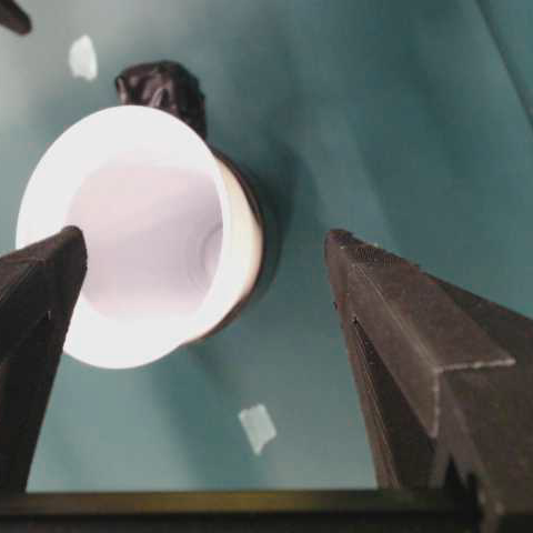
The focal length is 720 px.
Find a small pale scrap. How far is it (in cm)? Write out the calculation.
Pixel: (257, 422)
Endpoints: (250, 408), (266, 443)
Size in the image = sqrt((266 - 250)**2 + (443 - 408)**2) = 38 px
True size ~ 1.7 cm
Depth = focal length * true size / size in the image = 720 * 1.7 / 38 = 32.2 cm
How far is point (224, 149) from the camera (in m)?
0.304
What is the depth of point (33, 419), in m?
0.129
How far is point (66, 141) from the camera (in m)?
0.226
